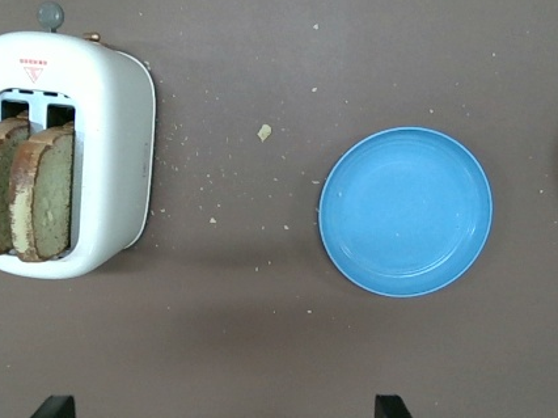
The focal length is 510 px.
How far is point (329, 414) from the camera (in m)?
0.65
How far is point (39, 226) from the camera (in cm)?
40.0
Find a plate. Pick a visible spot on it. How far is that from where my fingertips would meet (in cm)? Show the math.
Where the fingertips would meet: pixel (226, 405), depth ≈ 16.4 cm
Plate: pixel (406, 201), depth ≈ 59.6 cm
Forward = object depth − fingertip depth = 59.6 − 16.4 = 43.2 cm
Right of the fingertips ≈ 18.4 cm
Down from the fingertips ≈ -7.7 cm
Straight-line distance = √(forward² + right² + down²) = √(43.2² + 18.4² + (-7.7)²) = 47.6 cm
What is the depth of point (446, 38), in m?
0.57
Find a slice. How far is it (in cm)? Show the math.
Location: (42, 165)
Opposite edges: (41, 133), (41, 260)
Apparent span = 260 − 133 = 127 px
True span ≈ 10.2 cm
Distance from the camera = focal length × true span ÷ apparent span = 510 × 10.2 ÷ 127 = 41.0 cm
